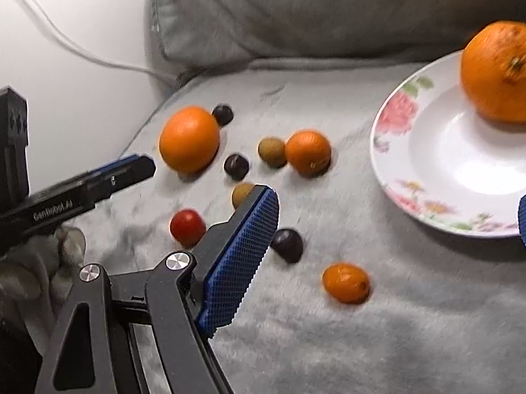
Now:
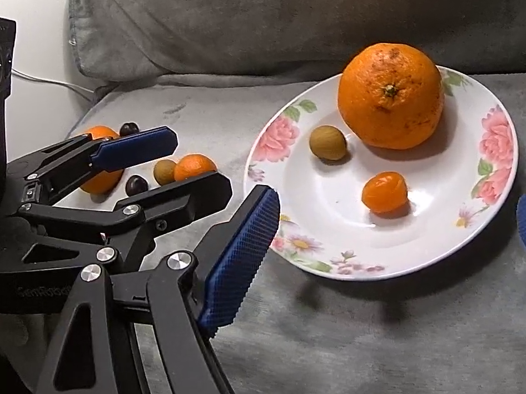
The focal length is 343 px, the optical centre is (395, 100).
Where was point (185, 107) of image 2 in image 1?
[284, 89]
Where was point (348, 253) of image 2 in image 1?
[485, 214]
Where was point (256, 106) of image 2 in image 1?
[362, 87]
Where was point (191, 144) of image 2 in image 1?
[297, 123]
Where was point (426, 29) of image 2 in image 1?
out of view
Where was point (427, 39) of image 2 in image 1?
out of view
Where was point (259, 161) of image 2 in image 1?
[382, 134]
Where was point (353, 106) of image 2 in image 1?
[480, 79]
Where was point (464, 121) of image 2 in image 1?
out of view
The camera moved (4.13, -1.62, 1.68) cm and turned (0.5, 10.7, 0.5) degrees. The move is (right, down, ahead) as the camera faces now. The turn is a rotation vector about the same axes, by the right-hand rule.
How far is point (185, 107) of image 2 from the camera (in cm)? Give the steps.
Same point in image 1: (284, 89)
Lens distortion: too large to triangulate
Depth by eye ≈ 34.3 cm
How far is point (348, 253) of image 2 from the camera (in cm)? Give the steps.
Same point in image 1: (485, 214)
Lens distortion: too large to triangulate
Depth by eye ≈ 17.0 cm
